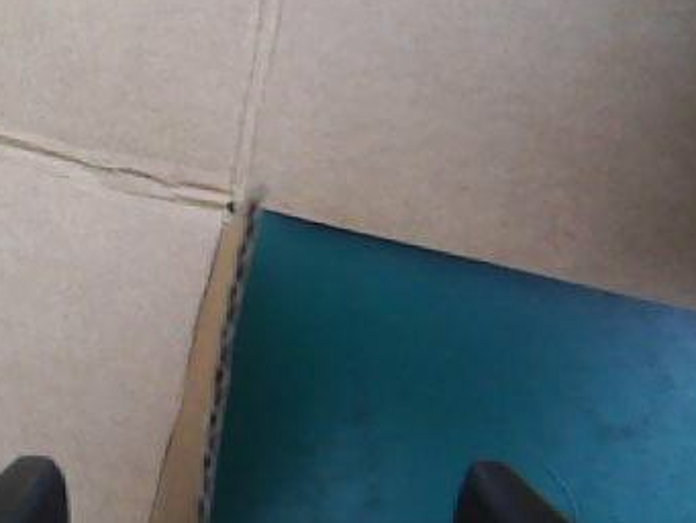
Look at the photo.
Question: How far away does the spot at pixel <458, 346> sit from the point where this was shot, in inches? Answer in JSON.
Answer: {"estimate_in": 7.4}

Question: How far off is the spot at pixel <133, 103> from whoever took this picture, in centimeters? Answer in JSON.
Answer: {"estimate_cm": 18.7}

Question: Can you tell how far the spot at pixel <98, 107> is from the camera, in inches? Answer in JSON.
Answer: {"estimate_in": 7.4}

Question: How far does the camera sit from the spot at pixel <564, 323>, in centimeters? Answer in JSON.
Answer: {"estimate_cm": 18.7}

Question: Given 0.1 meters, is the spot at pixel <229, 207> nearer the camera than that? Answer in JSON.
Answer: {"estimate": false}

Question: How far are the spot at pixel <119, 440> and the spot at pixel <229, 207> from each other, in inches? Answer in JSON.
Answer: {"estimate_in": 2.0}

